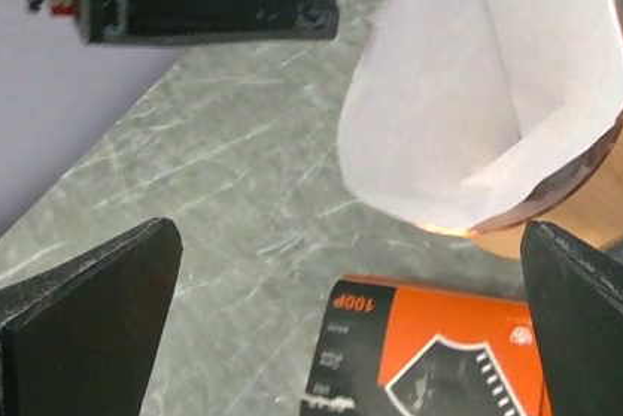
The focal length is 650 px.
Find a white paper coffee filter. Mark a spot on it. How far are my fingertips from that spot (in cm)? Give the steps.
Where the fingertips would meet: at (350, 233), depth ≈ 14.9 cm
White paper coffee filter: at (485, 81), depth ≈ 24.2 cm
Ahead = object depth − fingertip depth = 24.2 − 14.9 = 9.3 cm
Right of the fingertips ≈ 4.7 cm
Down from the fingertips ≈ -4.5 cm
Distance = √(ahead² + right² + down²) = √(9.3² + 4.7² + (-4.5)²) = 11.4 cm
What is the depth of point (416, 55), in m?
0.25
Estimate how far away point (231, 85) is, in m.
0.55
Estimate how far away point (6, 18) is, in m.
0.51
